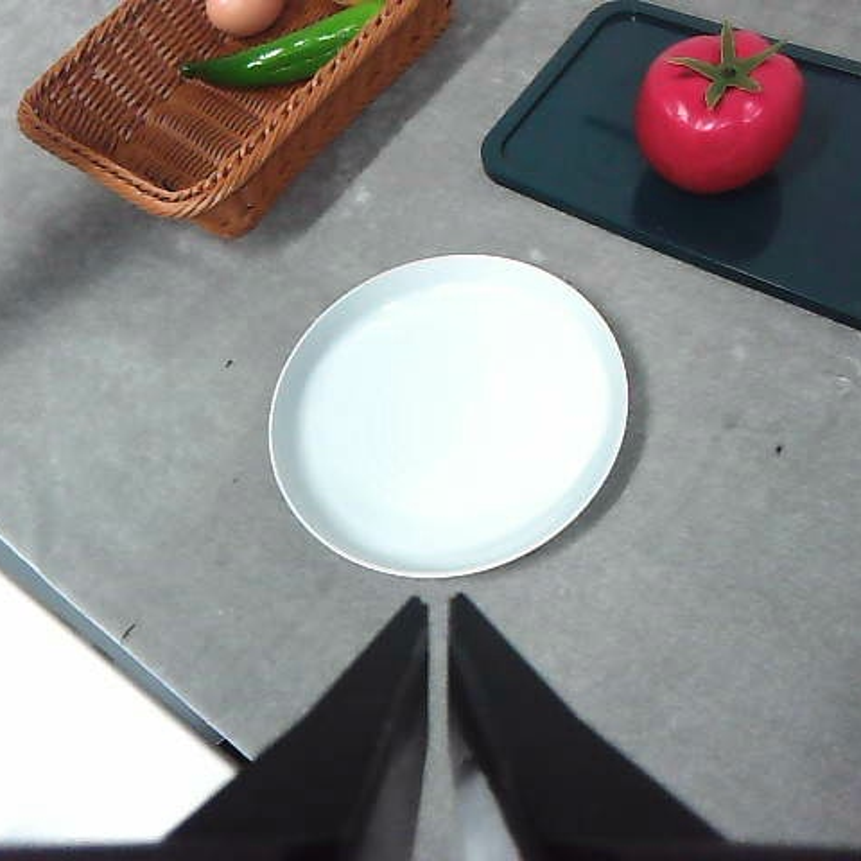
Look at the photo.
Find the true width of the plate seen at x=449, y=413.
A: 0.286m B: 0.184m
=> B
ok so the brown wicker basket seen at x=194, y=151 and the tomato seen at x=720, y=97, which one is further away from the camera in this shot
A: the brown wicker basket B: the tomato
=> A
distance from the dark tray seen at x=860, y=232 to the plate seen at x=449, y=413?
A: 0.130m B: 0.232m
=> B
